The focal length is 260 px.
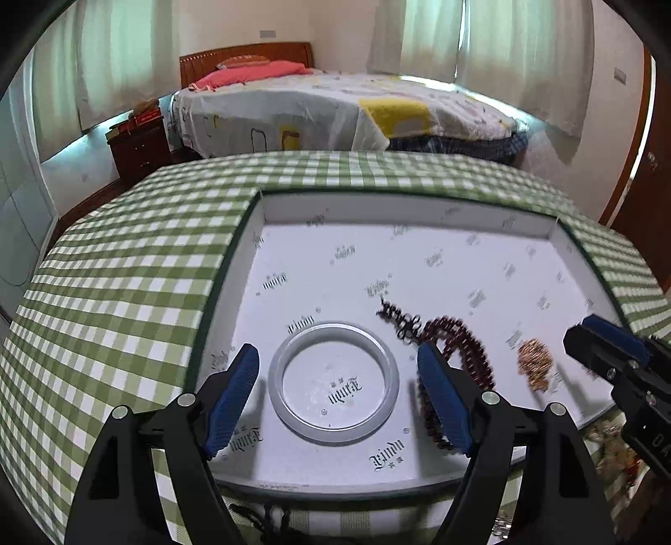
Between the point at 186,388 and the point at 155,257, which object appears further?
the point at 155,257

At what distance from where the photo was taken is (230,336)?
0.146 m

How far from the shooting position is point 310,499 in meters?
0.068

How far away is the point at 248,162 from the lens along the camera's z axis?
1.079 feet

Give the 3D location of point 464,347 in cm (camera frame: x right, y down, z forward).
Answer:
(7.7, 4.1, 14.1)

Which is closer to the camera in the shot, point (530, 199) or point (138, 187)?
point (530, 199)

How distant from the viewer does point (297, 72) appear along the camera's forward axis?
154.8 centimetres

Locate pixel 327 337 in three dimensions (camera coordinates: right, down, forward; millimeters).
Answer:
(-7, 34, 151)

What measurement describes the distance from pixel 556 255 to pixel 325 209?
266 mm

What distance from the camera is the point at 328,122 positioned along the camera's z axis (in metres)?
0.465

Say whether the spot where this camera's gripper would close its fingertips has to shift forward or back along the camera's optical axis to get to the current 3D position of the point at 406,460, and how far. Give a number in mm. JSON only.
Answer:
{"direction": "back", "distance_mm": 27}

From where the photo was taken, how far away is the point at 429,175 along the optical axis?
0.301m

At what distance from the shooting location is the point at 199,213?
24.6 cm

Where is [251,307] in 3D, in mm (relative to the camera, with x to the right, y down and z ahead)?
(-58, 18, 165)

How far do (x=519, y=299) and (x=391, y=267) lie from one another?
0.373ft

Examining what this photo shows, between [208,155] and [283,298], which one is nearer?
[283,298]

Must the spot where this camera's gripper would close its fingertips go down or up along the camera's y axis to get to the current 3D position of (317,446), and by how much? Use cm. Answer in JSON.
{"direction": "down", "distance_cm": 4.8}

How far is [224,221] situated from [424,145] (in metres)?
0.525

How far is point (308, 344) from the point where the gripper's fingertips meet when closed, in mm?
25

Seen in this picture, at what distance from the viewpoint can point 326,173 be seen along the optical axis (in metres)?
0.308

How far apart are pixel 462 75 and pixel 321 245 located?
182.9 centimetres

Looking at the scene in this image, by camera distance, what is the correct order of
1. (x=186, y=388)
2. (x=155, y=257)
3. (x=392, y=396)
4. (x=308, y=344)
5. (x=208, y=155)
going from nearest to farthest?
(x=186, y=388) → (x=392, y=396) → (x=308, y=344) → (x=155, y=257) → (x=208, y=155)

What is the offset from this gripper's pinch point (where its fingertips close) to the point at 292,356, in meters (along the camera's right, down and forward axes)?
(-0.027, 0.009, 0.011)

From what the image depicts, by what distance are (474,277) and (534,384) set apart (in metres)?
0.099

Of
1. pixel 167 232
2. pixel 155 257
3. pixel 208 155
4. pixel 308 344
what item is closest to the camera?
pixel 308 344

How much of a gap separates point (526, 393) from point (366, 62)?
2.456 metres

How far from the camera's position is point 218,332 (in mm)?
132
